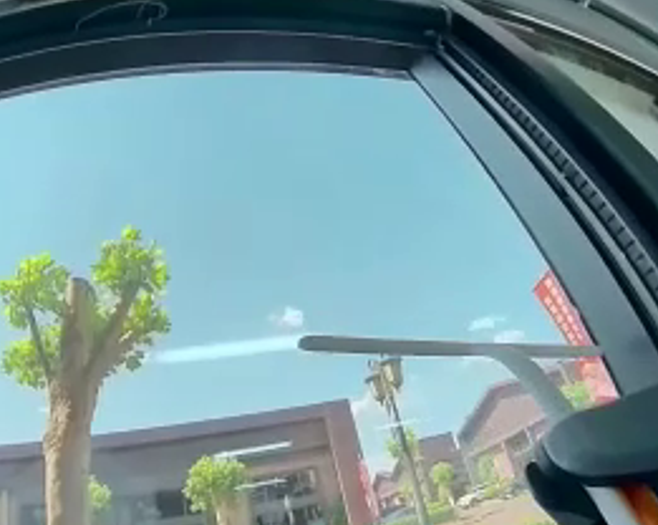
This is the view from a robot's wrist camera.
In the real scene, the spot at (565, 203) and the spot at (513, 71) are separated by 0.19 meters, point to point.
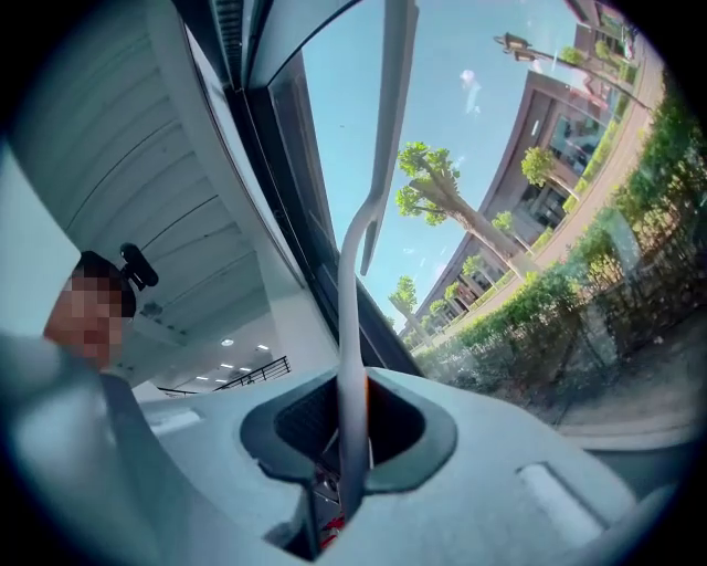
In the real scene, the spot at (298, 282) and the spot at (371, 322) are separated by 0.41 meters, point to point.
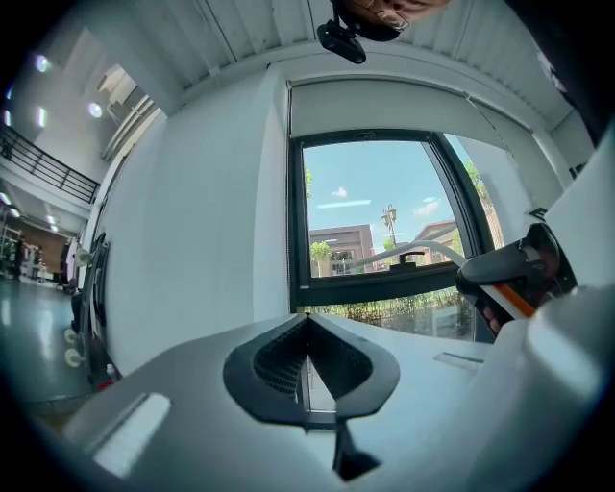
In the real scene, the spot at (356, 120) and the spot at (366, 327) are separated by 0.89 meters, point to point.
